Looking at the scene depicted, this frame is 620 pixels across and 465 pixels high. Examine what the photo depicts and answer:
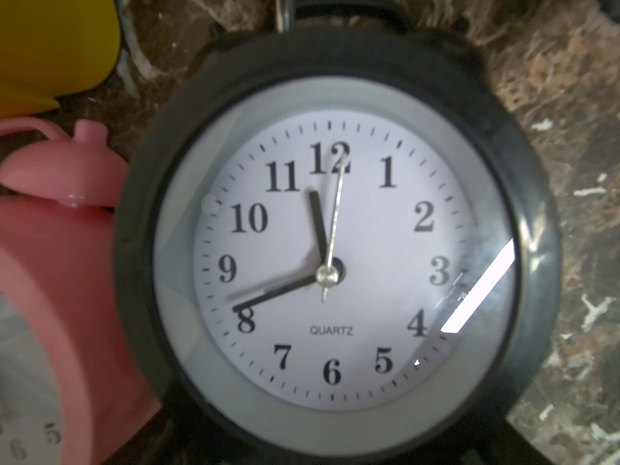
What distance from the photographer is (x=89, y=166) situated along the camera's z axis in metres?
0.09

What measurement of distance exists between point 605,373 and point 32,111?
0.23 metres

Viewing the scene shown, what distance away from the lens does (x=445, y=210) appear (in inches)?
2.39

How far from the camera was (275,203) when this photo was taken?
68 mm

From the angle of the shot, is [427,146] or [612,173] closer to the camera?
[427,146]

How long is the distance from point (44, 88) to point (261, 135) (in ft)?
0.28

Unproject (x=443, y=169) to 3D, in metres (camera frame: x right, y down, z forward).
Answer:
(0.032, -0.014, 0.059)

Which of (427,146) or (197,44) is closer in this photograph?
(427,146)

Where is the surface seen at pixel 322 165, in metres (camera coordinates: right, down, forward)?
(0.003, -0.016, 0.065)

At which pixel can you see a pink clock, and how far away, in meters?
[38, 282], 0.070 meters

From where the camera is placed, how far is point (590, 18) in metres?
0.08

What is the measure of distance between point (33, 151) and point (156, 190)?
0.201 feet

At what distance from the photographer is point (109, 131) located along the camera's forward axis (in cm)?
10.4

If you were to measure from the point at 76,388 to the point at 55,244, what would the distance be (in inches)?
1.44

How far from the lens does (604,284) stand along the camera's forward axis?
8.8 cm

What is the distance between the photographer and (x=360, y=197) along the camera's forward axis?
2.58 inches

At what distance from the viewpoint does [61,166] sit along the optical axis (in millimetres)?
87
